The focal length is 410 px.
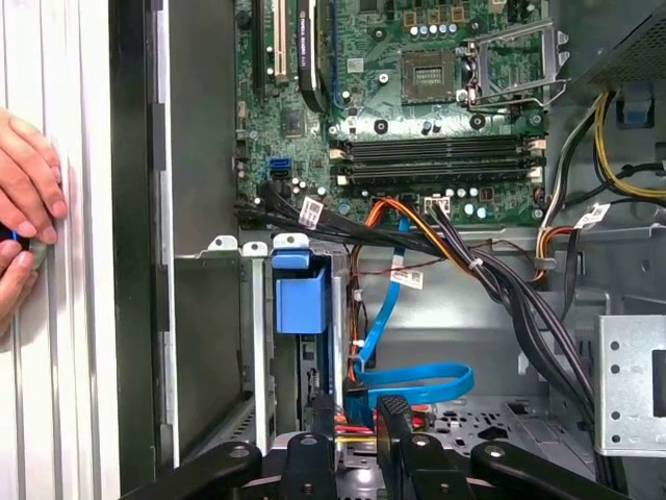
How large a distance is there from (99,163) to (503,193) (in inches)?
14.15

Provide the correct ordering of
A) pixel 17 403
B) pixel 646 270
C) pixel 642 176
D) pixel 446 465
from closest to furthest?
1. pixel 446 465
2. pixel 646 270
3. pixel 642 176
4. pixel 17 403

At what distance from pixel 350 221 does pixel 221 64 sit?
15.7 cm

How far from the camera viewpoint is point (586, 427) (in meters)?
0.21

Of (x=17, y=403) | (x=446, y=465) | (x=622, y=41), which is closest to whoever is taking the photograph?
(x=446, y=465)

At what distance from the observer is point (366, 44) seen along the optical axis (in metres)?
0.33

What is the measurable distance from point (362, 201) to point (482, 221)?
0.311 ft

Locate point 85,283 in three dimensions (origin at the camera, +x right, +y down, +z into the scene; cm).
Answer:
(-23.1, 2.8, 38.8)

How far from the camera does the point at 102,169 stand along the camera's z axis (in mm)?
385

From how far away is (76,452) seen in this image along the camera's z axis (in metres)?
0.39

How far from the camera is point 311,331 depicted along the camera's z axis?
0.20m

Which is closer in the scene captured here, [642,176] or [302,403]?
[302,403]

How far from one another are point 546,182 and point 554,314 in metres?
0.12

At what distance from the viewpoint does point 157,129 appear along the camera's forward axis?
19.5 centimetres

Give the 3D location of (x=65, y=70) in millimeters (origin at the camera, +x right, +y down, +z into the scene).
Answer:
(-253, -176, 389)

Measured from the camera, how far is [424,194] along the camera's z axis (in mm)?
321

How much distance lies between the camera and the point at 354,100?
0.34m

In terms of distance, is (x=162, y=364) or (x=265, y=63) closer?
(x=162, y=364)

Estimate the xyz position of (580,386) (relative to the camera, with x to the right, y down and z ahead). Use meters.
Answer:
(0.130, 0.069, 0.213)

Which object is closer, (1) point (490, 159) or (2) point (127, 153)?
(2) point (127, 153)

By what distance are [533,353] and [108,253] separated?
36.0 cm

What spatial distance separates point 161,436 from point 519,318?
0.20m

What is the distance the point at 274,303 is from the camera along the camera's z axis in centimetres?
20.3
